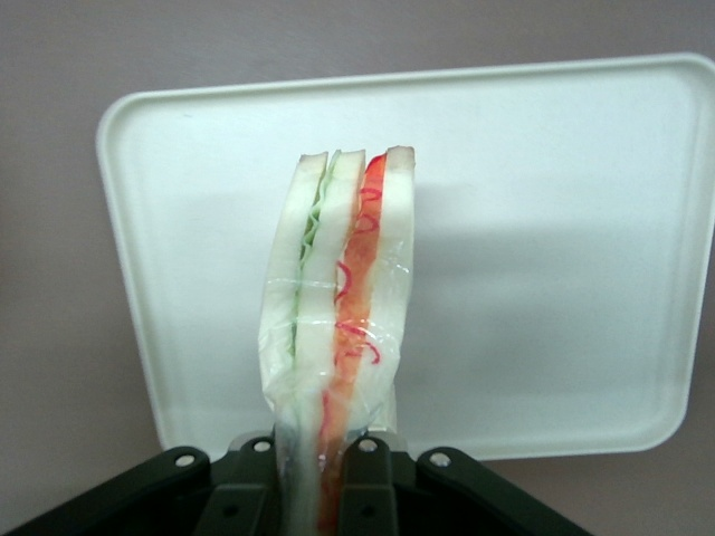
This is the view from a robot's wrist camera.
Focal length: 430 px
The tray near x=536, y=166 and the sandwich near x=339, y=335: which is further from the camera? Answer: The tray.
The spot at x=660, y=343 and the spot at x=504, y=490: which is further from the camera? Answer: The spot at x=660, y=343.
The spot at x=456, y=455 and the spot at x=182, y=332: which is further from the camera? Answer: The spot at x=182, y=332.
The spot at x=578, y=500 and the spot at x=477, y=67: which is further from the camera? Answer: The spot at x=578, y=500.
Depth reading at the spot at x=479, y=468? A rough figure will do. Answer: 11 cm.
